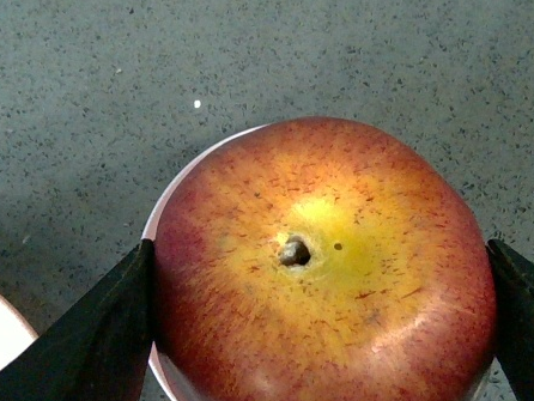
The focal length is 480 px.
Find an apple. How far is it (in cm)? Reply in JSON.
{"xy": [326, 291], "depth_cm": 8.0}
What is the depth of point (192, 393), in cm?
8.3
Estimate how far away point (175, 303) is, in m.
0.09
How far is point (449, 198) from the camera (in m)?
0.09
